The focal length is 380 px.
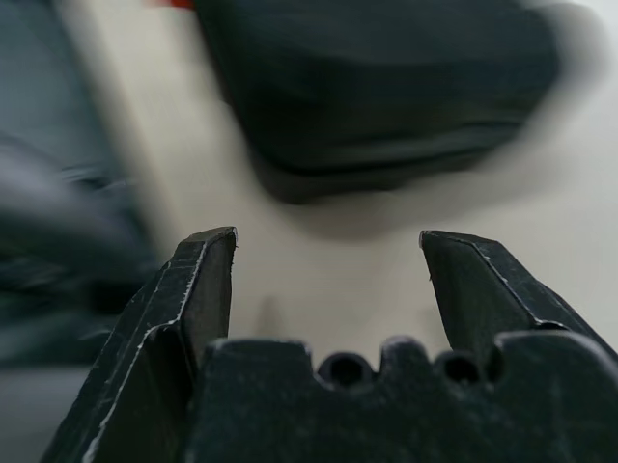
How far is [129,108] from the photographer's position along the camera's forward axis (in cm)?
17.4

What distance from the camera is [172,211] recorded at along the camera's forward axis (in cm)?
15.4

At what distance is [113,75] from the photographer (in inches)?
7.10

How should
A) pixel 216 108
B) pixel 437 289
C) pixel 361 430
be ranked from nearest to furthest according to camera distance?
1. pixel 361 430
2. pixel 437 289
3. pixel 216 108

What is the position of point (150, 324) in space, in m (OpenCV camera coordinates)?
(-0.024, 0.015, 0.059)

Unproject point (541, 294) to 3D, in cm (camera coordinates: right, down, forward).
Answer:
(4.1, 1.1, 6.5)

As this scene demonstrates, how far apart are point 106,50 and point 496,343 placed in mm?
209

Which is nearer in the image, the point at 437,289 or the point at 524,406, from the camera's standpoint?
the point at 524,406

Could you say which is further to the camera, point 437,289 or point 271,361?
point 437,289

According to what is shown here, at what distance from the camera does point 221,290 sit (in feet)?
0.275

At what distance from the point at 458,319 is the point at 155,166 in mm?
133

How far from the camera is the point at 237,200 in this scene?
158 mm

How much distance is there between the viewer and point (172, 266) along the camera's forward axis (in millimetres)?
71

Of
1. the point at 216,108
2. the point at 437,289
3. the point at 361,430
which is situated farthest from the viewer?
the point at 216,108

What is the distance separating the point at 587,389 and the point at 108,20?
9.38 inches

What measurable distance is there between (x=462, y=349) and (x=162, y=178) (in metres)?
0.130

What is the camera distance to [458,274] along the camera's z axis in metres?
0.085

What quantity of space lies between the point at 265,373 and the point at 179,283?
23 mm

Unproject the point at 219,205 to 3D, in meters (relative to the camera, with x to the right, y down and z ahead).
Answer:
(-0.035, -0.010, 0.156)

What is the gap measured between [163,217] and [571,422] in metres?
0.140

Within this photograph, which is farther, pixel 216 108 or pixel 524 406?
pixel 216 108

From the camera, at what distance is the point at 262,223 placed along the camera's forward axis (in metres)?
0.153

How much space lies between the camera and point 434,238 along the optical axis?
3.80 inches
